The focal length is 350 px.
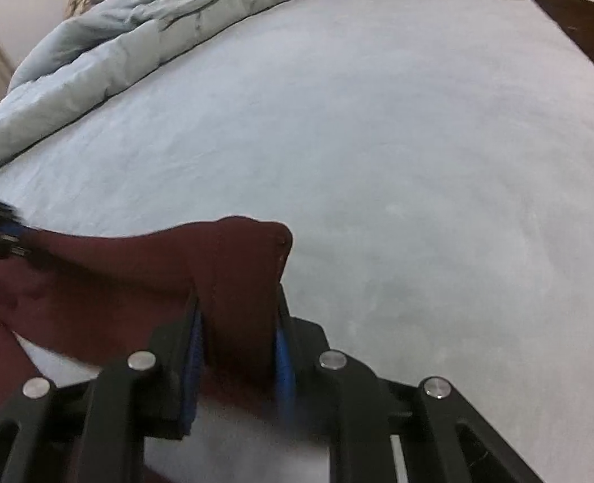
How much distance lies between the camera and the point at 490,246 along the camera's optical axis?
283mm

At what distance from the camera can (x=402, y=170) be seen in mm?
372

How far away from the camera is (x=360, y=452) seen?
0.194 ft

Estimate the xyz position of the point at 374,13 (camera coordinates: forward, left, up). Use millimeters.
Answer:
(701, -213, 542)

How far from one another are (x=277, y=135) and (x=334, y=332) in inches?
12.02

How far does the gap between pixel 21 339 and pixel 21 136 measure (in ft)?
2.063

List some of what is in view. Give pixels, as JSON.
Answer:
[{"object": "nightstand", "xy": [575, 3]}, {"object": "pants", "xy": [121, 269]}]

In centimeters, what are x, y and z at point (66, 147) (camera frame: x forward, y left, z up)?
(64.0, 51.9, 21.0)

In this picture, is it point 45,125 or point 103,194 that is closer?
point 103,194

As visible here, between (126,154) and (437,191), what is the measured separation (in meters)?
0.514

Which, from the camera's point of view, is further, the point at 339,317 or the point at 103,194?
the point at 103,194

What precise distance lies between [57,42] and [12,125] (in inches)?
15.08

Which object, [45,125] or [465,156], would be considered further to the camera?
[45,125]

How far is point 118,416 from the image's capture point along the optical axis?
2.37 inches

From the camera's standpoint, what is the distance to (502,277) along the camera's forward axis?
0.855ft

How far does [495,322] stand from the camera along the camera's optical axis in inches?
9.41

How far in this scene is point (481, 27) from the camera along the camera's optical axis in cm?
57.2

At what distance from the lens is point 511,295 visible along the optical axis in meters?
0.248
